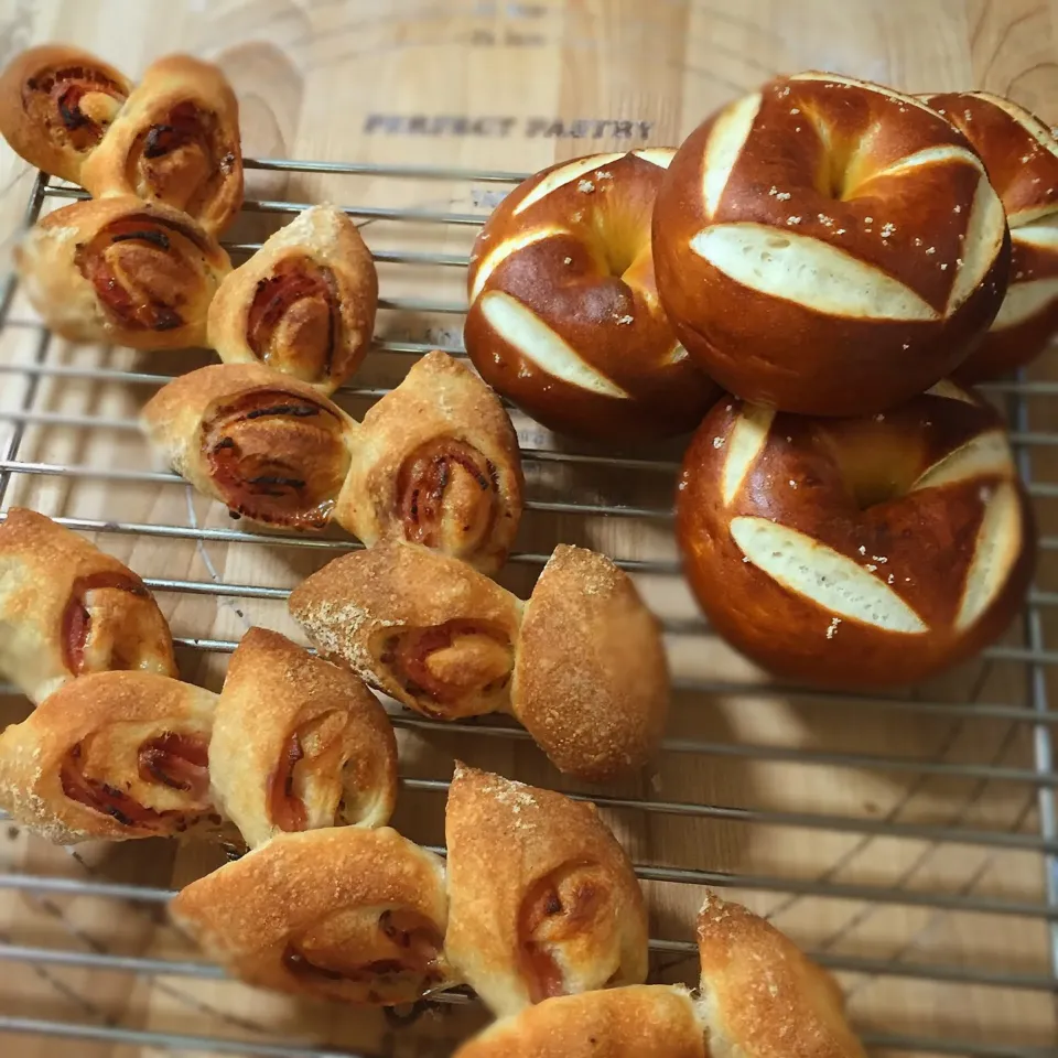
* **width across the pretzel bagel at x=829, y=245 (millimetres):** 98
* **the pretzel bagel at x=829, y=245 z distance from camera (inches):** 17
